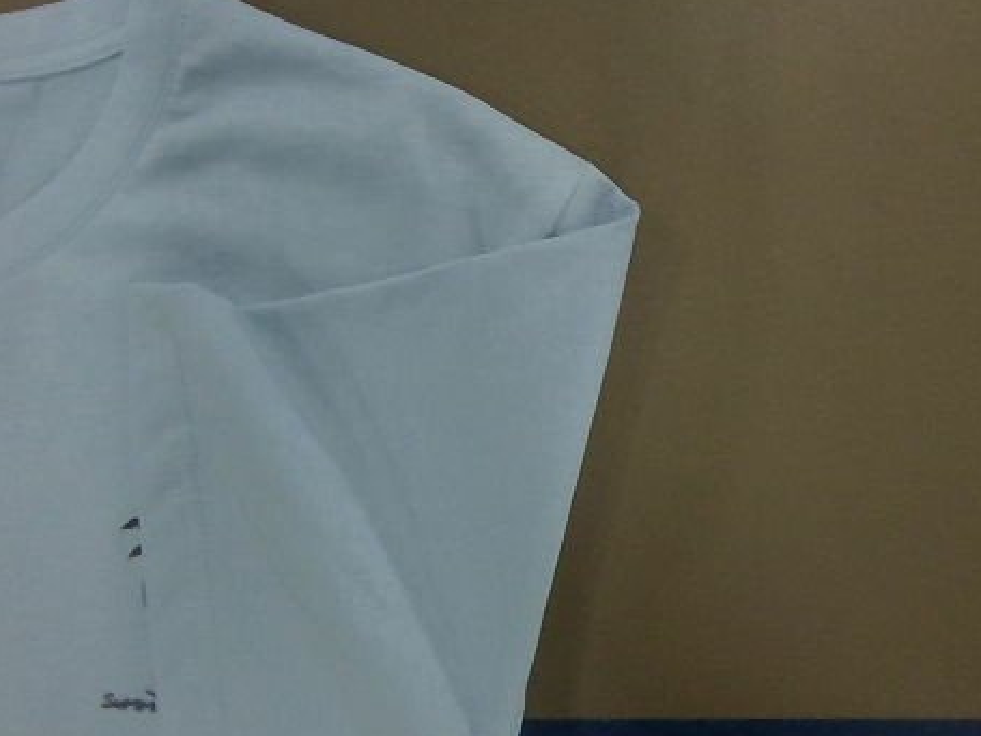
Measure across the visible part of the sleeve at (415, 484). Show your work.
Physical size: about 13.7 cm
Opposite edges: (158, 484), (575, 484)
Size in pixels = 575 - 158 = 417 px
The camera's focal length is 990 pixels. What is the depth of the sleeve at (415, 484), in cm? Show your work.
Distance from the camera = focal length * physical size / size in pixels = 990 * 13.7 / 417 = 32.5 cm
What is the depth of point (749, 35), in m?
0.325
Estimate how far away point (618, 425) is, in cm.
32.1
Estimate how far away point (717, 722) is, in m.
0.314
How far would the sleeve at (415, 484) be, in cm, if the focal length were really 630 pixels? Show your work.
Distance from the camera = focal length * physical size / size in pixels = 630 * 13.7 / 417 = 20.7 cm
